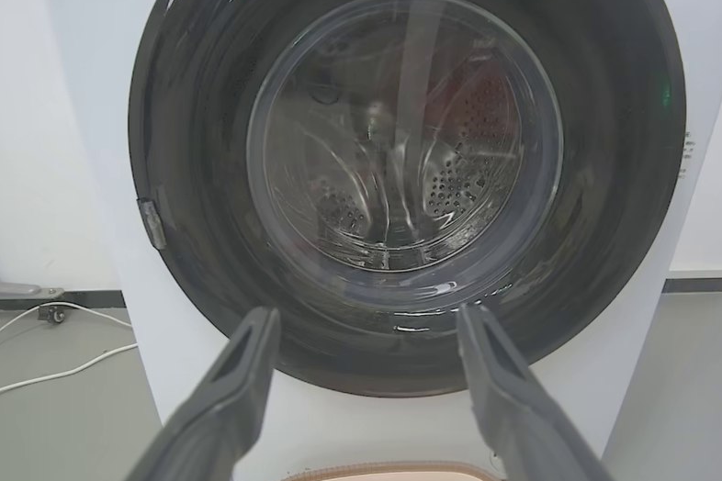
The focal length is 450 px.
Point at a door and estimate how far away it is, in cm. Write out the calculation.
Position in the image: (620, 157)
Endpoints: (135, 185), (674, 185)
Span in pixels = 674 - 135 = 539 px
True span ≈ 49.0 cm
Depth = focal length · true span / span in pixels = 450 · 49.0 / 539 = 40.9 cm
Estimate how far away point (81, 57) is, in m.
0.375
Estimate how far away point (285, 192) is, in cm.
47.0
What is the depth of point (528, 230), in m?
0.481
